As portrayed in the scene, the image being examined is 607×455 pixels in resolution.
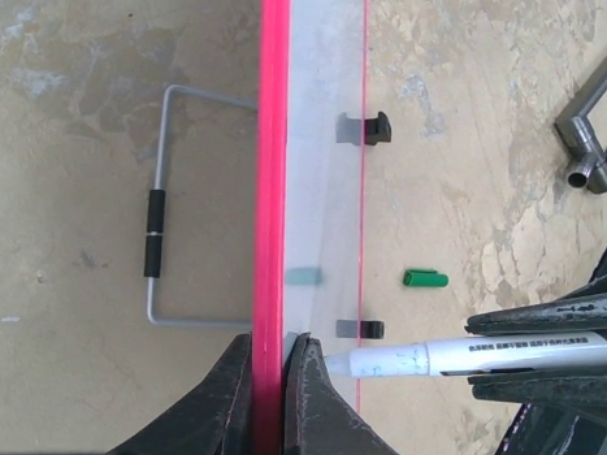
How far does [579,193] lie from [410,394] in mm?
291

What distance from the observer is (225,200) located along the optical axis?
380 millimetres

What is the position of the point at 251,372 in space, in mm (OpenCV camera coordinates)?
(-11, 30, 113)

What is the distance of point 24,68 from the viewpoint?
1.067ft

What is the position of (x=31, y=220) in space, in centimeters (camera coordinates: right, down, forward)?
(-15.6, -0.4, 32.0)

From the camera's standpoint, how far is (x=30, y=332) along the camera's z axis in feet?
1.031

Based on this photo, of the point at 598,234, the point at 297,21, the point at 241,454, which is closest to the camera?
the point at 241,454

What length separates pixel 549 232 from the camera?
54.6cm

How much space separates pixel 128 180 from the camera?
34.9 cm

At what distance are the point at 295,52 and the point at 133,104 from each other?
0.834 feet

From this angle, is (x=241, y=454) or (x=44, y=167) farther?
(x=44, y=167)

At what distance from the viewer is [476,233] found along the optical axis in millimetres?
496

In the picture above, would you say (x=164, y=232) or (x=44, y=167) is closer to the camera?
(x=44, y=167)

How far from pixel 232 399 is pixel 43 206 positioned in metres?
0.269

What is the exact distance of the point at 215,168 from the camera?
0.378m

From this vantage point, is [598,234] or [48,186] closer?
[48,186]

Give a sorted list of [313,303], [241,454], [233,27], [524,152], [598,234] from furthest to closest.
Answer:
1. [598,234]
2. [524,152]
3. [233,27]
4. [313,303]
5. [241,454]

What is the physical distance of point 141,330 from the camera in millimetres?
344

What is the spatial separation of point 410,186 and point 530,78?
0.639 feet

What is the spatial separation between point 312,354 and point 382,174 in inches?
13.22

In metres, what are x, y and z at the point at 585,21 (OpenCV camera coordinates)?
(0.300, -0.219, 0.601)

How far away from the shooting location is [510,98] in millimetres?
531

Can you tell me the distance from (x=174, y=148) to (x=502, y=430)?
376mm
